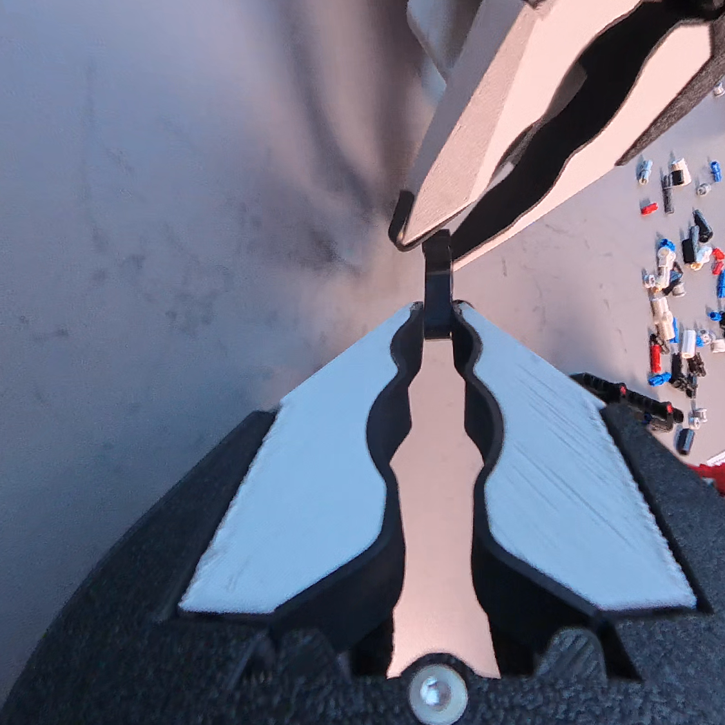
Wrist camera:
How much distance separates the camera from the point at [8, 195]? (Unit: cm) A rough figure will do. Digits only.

12

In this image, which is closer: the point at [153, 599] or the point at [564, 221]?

point at [153, 599]

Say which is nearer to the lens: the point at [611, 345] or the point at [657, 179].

point at [611, 345]

